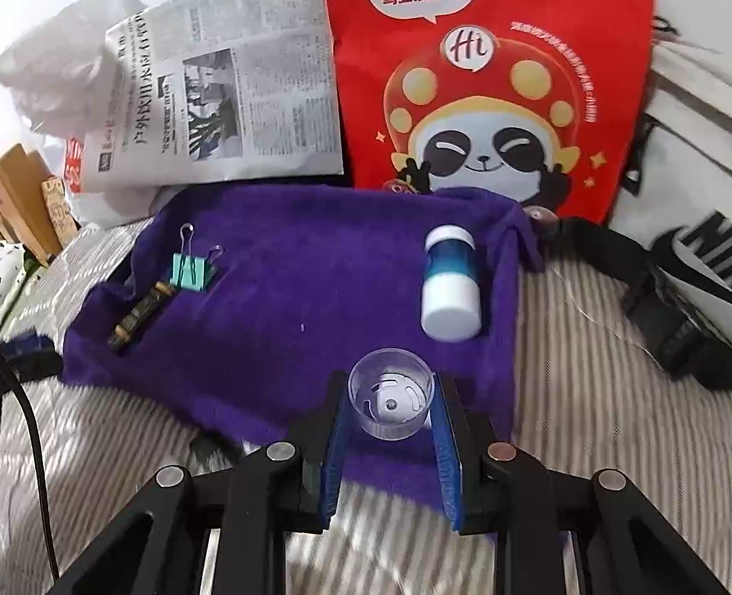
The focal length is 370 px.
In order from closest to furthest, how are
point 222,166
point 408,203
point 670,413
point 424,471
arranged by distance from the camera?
point 424,471 → point 670,413 → point 408,203 → point 222,166

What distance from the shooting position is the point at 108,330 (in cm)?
26.2

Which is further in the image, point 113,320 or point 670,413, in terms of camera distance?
point 113,320

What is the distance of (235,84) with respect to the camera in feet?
0.87

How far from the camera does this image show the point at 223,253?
0.32 meters

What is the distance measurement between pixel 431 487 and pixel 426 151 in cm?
23.0

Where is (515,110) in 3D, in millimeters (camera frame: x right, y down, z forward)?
(102, -131, 217)

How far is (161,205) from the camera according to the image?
0.40 metres

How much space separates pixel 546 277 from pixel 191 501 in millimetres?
270

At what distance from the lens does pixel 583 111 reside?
197mm

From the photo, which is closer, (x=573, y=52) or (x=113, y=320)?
(x=573, y=52)

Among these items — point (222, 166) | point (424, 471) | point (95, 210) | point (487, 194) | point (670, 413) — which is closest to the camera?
point (424, 471)

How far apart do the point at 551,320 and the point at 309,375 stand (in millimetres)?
168

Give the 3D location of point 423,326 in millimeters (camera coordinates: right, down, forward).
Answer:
(35, 18, 222)

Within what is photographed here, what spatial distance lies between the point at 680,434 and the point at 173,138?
0.48 m

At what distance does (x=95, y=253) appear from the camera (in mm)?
375

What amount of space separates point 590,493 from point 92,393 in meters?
0.33

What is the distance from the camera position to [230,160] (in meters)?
0.31

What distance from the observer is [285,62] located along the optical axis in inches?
9.65

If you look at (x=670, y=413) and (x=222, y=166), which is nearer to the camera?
(x=670, y=413)

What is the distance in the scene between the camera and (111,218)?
381 mm

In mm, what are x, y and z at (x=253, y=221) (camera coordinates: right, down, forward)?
(-107, -71, 332)

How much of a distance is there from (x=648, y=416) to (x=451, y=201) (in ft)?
0.70
